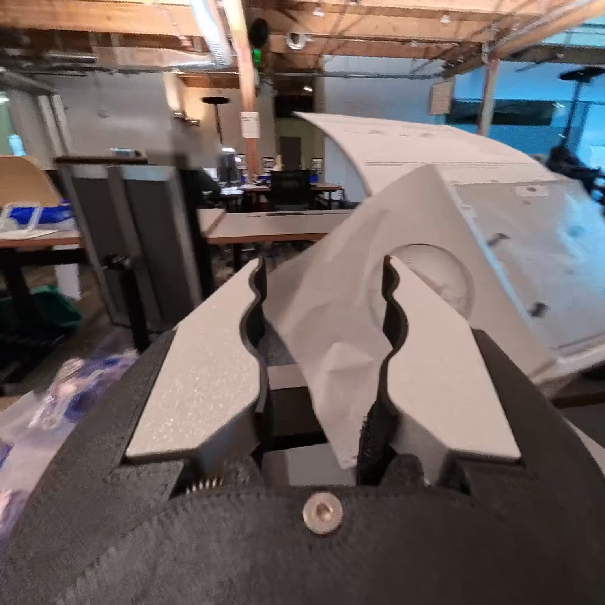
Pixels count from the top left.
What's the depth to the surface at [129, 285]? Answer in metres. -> 0.556 m.
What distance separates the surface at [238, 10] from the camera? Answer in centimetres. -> 364.3 cm.
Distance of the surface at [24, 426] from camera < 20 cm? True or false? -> False.
